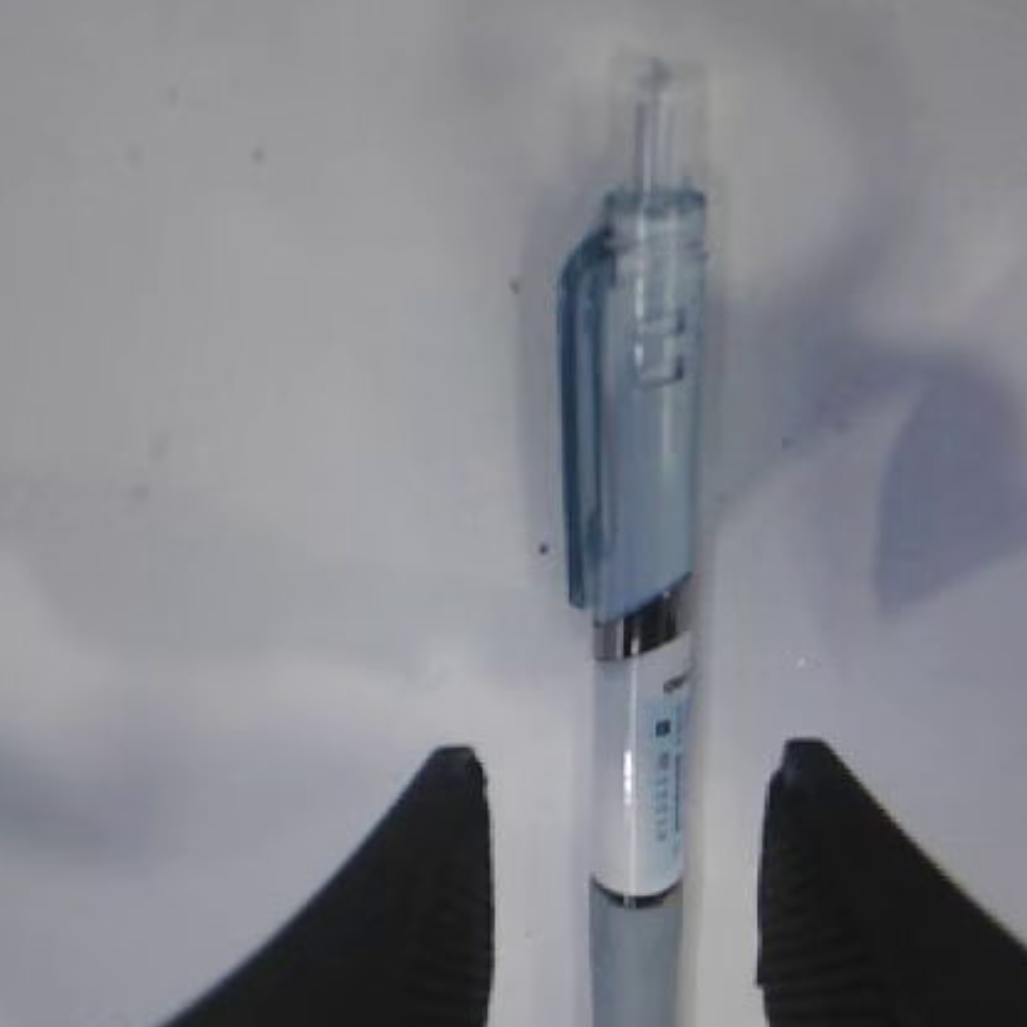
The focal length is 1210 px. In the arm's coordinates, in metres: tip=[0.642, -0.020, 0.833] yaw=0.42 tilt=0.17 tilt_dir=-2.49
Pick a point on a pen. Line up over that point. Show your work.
Pen: pixel (647, 622)
Spot straight below the gripper: (644, 660)
Gap right in the picture ≈ 0.000 m
Gap up in the picture ≈ 0.004 m
Picture right, in the arm's axes = (cos(yaw), sin(yaw)) = (cos(0.42), sin(0.42)) = (0.913, 0.408)
Picture up, in the arm's axes = (-sin(yaw), cos(yaw)) = (-0.408, 0.913)
Move = gap right × picture right + gap up × picture up = 0.000 × (0.913, 0.408) + 0.004 × (-0.408, 0.913) = (-0.002, 0.004) m
New position = tip + move = (0.642, -0.020) + (-0.002, 0.004) = (0.640, -0.016) m
Length of the move = √((-0.002)² + 0.004²) = 0.004 m
Lined up before moving (within 0.02 m)? 0.004 < 0.02, so yes
